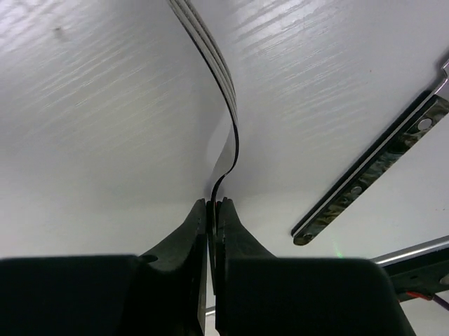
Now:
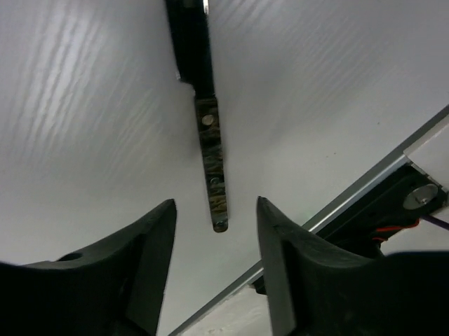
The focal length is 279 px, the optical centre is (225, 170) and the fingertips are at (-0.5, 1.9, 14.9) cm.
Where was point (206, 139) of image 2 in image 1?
[401, 142]
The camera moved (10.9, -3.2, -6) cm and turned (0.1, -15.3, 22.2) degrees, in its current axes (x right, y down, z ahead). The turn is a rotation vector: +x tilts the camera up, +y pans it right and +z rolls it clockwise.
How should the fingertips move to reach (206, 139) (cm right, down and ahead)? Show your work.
Same point in image 1: (401, 142)
Lens distortion: small
Without the rotation = (401, 142) rotated by (-0.1, 15.3, -22.2) degrees = (495, 40)
Shift in x = 495 - 206 = 289 px
Pixels from centre = 495 - 225 = 270 px
Depth = (focal length × move right - pixels from centre × move ahead) / shift = (279 × 10.9 - 270 × (-6)) / 289 = (3041.1 - (-1620)) / 289 = 4661.1 / 289 = 16.1 cm
Right of the camera = (x - centre x) × depth / focal length = (206 - 225) × 16.1 / 279 = -1.1 cm
Down from the camera = (y - centre y) × depth / focal length = (139 - 170) × 16.1 / 279 = -1.8 cm
Offset = (right, down, depth) - fingertips = (-1.1, -1.8, 16.1) - (-0.5, 1.9, 14.9) = (-0.6, -3.7, 1.2) cm
Between the fingers? no
